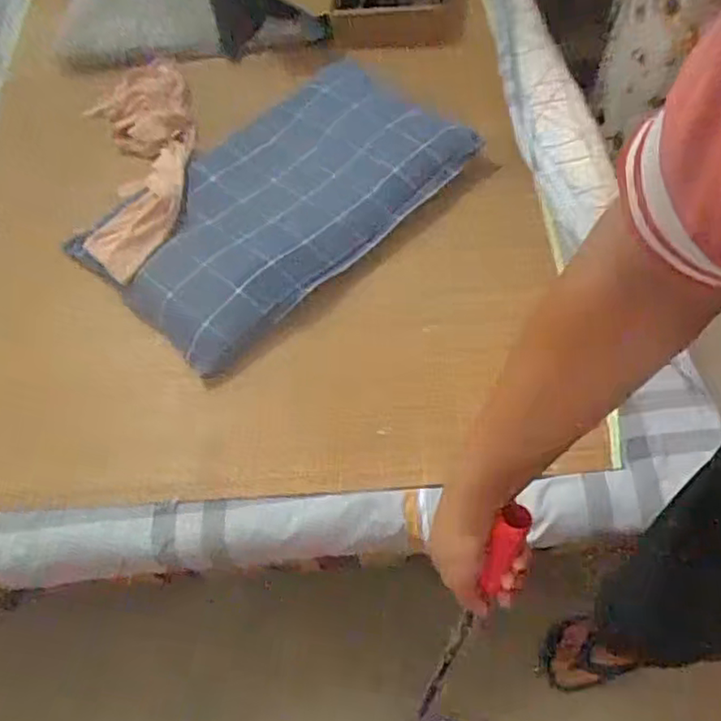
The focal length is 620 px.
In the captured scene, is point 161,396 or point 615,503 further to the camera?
point 161,396

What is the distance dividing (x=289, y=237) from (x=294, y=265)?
7.1 centimetres

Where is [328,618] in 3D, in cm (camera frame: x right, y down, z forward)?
(-6.0, 48.5, 117.2)

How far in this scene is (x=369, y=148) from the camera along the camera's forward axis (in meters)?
1.146

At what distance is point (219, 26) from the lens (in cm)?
138.5

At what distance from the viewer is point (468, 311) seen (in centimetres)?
107.2

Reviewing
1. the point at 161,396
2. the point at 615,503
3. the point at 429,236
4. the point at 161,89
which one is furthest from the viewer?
the point at 161,89

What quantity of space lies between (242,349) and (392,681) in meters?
0.680

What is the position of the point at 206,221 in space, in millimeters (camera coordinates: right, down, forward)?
(-267, -242, 1081)

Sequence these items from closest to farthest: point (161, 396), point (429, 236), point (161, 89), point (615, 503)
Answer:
1. point (615, 503)
2. point (161, 396)
3. point (429, 236)
4. point (161, 89)

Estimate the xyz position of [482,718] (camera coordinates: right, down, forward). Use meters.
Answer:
(0.215, 0.630, 1.095)

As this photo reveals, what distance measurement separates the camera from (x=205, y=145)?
1202 mm

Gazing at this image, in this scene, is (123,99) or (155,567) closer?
(155,567)

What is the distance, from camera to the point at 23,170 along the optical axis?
1229mm

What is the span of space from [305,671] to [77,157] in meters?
1.091

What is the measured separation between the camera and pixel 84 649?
1056mm

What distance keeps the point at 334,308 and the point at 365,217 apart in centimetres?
18.9

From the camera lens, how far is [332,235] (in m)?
1.090

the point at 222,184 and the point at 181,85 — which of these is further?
the point at 181,85

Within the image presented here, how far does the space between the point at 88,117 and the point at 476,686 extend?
130.1 centimetres

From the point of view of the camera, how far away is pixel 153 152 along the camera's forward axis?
1.245 metres

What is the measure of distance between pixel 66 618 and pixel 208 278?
2.041ft

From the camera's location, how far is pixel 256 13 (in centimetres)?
131.4
